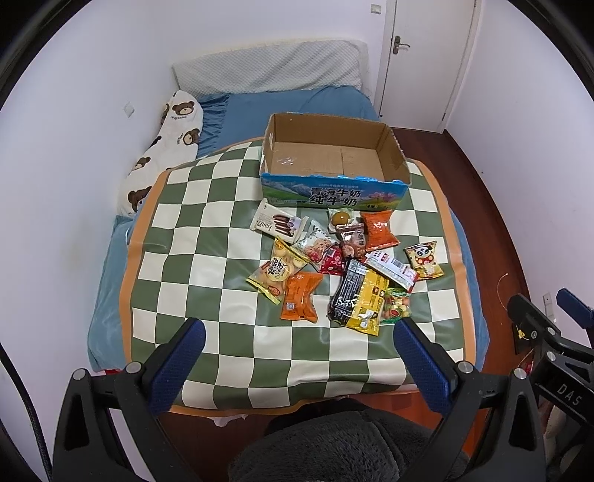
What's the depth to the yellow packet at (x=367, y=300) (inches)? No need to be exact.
The yellow packet at (x=367, y=300) sits about 17 inches away.
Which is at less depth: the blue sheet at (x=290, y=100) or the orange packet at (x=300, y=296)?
The orange packet sits closer.
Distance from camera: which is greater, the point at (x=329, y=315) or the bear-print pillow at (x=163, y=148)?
The more distant is the bear-print pillow at (x=163, y=148).
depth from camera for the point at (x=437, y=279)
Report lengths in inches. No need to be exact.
17 inches from the camera.
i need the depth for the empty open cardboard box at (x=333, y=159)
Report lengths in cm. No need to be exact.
The camera is 55 centimeters from the empty open cardboard box at (x=333, y=159).
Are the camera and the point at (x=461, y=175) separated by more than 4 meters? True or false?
False.
